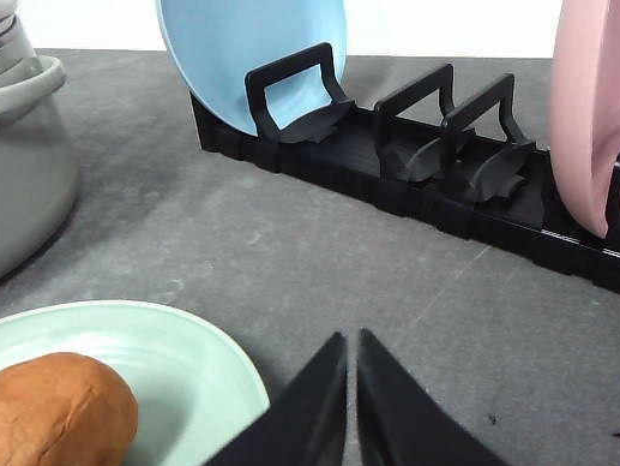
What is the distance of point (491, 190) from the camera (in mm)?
371

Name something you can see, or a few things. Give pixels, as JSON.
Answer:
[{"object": "pink plate", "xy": [609, 77]}]

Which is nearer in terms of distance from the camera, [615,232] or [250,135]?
[615,232]

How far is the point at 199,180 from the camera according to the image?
0.45 m

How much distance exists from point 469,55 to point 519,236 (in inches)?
16.47

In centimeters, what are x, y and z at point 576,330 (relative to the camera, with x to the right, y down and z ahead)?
(14.2, 5.2, 28.3)

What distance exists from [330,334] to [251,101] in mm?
223

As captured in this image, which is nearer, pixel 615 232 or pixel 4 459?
pixel 4 459

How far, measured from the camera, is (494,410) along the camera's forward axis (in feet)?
0.81

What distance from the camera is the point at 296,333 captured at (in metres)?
0.30

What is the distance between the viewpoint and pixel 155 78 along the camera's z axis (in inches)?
26.96

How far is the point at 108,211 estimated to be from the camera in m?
0.42

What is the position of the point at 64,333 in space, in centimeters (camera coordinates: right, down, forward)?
(-12.5, 5.1, 29.1)

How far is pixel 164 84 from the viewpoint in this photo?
2.166 ft

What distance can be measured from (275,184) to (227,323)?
159 mm

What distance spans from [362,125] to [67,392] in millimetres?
363

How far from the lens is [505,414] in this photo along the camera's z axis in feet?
0.80

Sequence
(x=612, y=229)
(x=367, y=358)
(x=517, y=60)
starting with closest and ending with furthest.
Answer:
(x=367, y=358) → (x=612, y=229) → (x=517, y=60)
